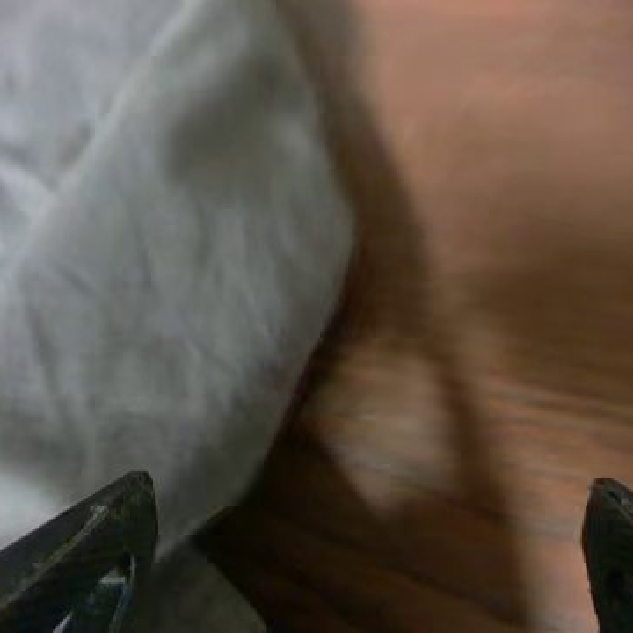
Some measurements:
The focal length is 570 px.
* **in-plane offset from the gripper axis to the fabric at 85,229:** Left 87 mm / up 23 mm.
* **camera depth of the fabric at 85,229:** 172 mm.
